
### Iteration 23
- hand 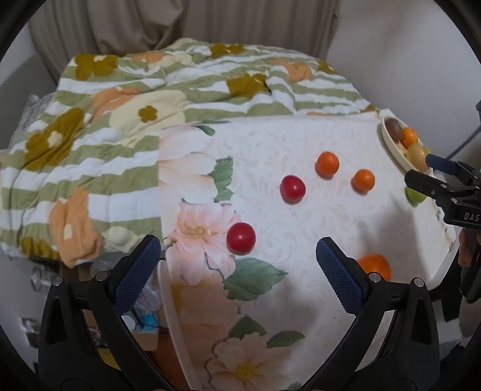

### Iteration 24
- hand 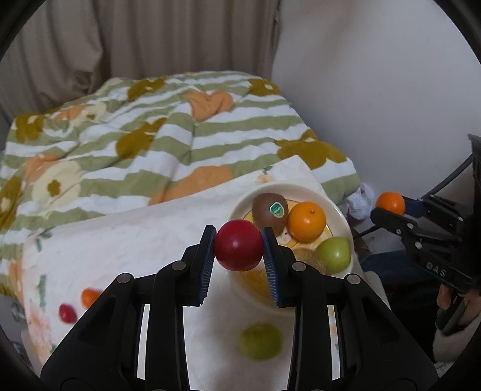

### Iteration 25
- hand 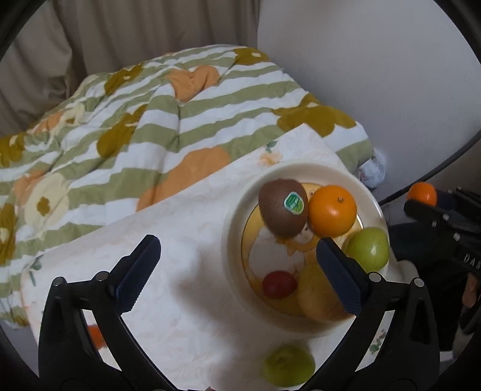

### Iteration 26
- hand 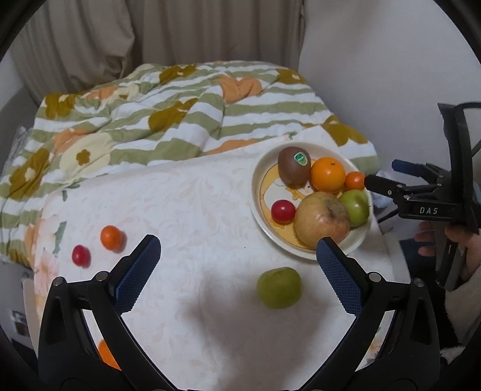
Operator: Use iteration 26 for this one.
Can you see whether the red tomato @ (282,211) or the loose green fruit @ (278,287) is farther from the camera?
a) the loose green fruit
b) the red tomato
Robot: b)
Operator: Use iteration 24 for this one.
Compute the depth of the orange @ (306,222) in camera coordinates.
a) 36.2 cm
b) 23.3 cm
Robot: b)
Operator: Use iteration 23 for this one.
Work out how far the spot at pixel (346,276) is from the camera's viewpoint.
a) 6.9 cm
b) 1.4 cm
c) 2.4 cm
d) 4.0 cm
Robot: a)
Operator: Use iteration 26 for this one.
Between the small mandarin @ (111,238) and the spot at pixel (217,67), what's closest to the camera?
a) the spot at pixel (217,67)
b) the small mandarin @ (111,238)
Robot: b)
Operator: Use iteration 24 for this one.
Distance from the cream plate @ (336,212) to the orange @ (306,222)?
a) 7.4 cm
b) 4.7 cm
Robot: a)
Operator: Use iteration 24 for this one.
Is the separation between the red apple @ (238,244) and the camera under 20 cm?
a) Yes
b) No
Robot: a)
